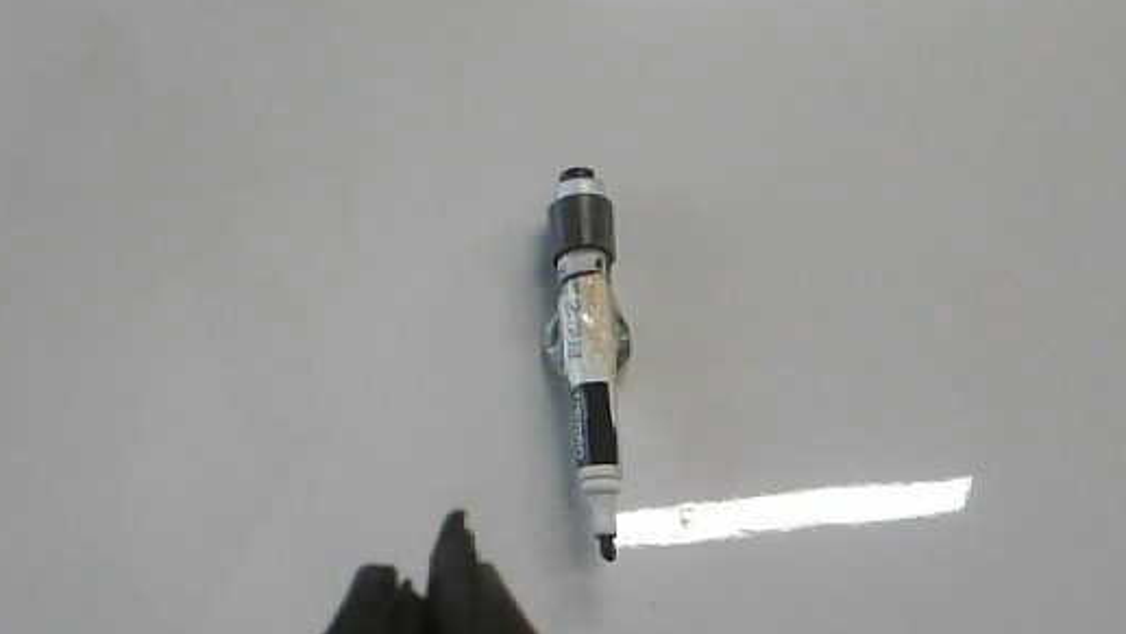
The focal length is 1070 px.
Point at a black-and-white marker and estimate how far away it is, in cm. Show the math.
Position in the image: (589, 362)
Endpoints: (588, 168), (588, 504)
Size in pixels = 504 - 168 = 336 px
Actual size ~ 11.6 cm
Depth = focal length * actual size / size in pixels = 1070 * 11.6 / 336 = 36.9 cm
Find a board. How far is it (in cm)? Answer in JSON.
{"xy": [168, 312], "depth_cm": 40.2}
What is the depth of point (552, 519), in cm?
37.2
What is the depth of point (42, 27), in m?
0.434
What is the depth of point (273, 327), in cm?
39.7
